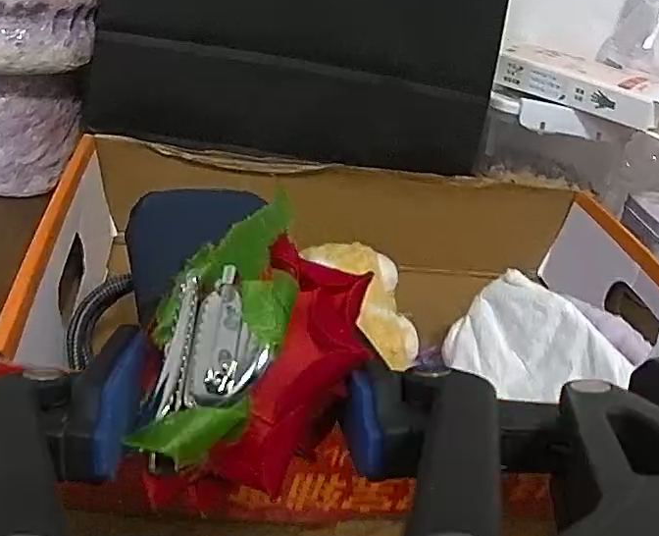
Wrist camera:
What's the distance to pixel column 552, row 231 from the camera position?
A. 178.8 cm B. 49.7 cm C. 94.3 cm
B
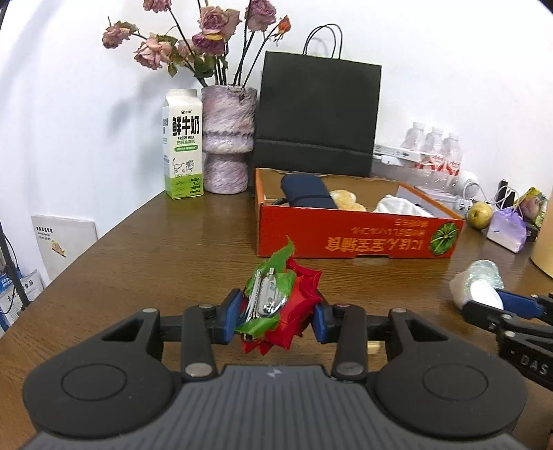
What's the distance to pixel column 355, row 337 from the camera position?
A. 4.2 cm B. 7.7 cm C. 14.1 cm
B
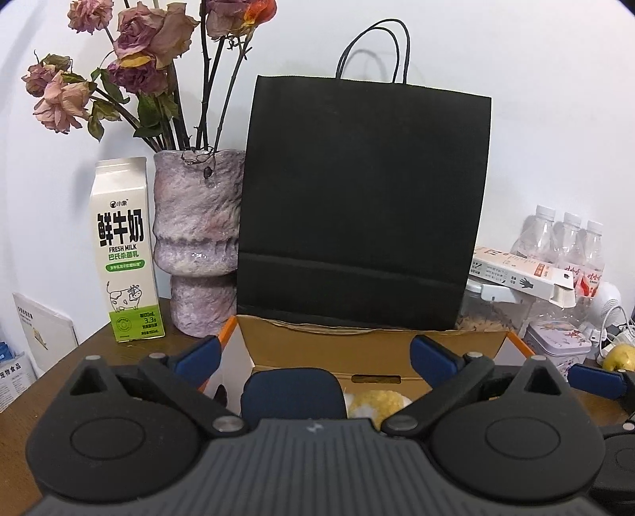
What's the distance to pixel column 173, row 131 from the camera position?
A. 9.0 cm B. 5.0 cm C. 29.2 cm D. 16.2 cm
C
